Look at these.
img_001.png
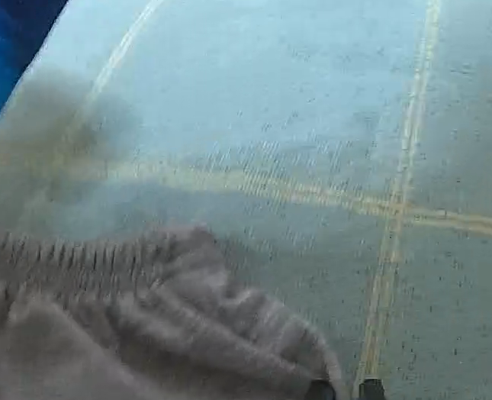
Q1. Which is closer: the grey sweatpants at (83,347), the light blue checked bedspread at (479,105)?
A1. It's the grey sweatpants.

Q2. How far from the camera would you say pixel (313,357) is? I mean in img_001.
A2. The camera is 15 centimeters from pixel (313,357).

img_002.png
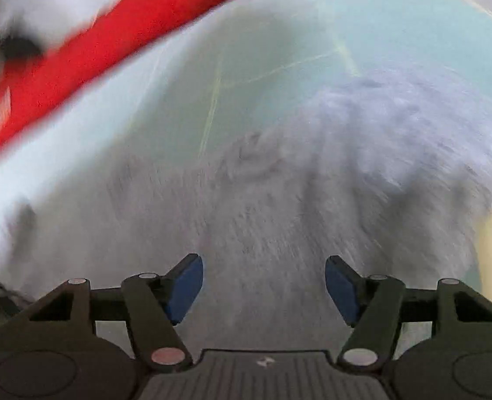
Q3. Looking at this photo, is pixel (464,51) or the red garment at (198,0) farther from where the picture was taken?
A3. I think the red garment at (198,0).

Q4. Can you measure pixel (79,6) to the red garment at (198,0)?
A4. It comes to 246 centimeters.

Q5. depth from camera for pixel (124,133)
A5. Maybe 46 centimeters.

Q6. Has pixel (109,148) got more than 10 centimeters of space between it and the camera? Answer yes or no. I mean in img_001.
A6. Yes

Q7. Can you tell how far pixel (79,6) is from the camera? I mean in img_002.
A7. It's about 225 centimeters away.

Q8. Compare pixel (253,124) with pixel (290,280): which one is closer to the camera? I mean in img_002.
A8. pixel (290,280)

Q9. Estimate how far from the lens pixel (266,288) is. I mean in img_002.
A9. Looks like 20 centimeters.

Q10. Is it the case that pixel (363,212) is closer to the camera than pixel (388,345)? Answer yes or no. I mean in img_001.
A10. No

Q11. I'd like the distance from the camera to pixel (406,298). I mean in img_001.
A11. 18 centimeters, roughly.

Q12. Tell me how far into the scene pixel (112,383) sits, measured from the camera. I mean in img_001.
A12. It's about 16 centimeters away.

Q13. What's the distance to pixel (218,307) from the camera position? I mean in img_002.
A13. I'd say 21 centimeters.

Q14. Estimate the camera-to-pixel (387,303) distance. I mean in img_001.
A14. Looks like 17 centimeters.

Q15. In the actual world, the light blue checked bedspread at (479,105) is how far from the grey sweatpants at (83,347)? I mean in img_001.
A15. It's about 18 centimeters.

